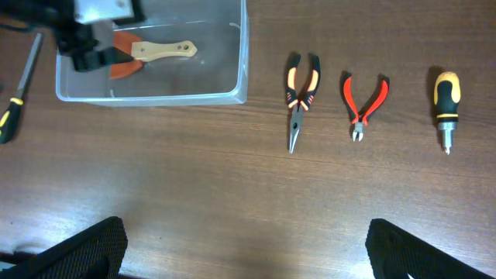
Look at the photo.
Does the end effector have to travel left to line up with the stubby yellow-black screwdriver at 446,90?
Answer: No.
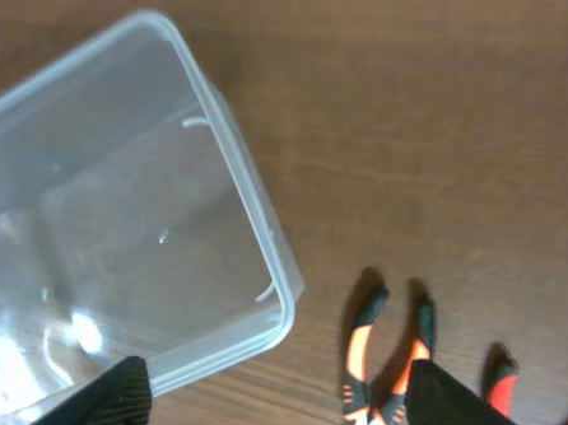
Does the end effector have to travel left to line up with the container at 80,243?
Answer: Yes.
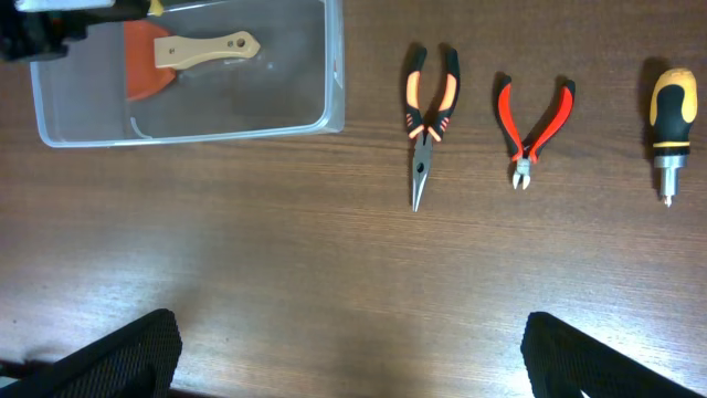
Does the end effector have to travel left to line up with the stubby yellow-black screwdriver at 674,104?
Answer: No.
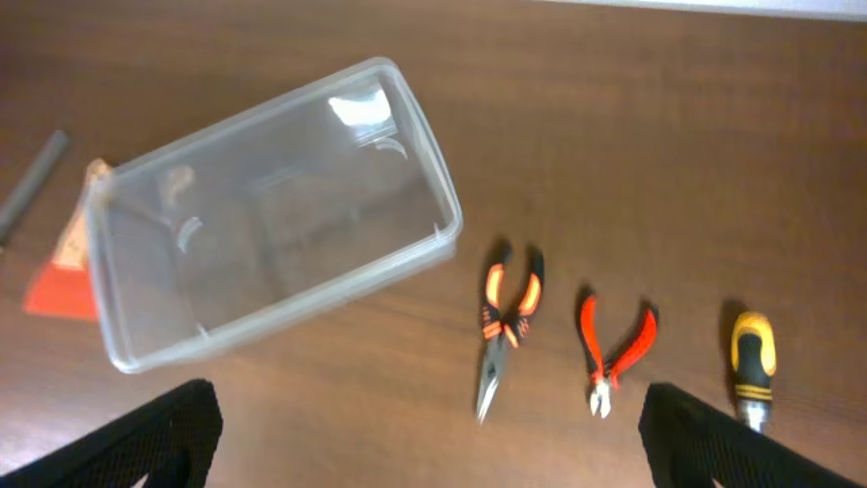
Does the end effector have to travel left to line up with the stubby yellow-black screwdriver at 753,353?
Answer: No.
